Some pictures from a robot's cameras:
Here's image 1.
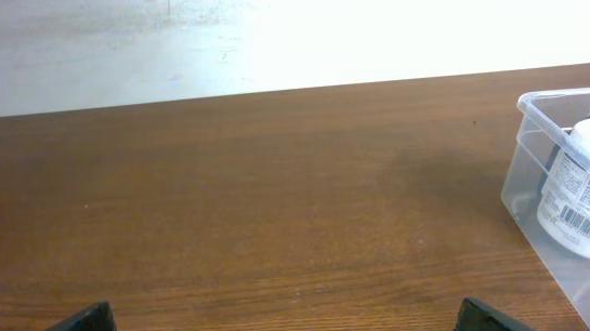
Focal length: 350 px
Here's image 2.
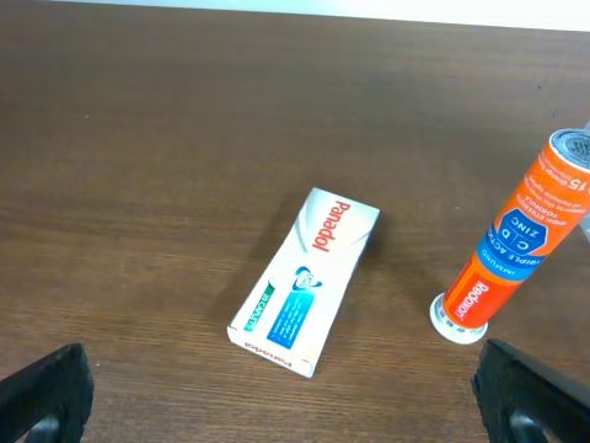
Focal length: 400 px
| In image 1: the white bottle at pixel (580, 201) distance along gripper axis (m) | 0.141 |
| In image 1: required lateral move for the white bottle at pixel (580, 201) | right |
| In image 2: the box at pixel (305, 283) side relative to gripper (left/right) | right |
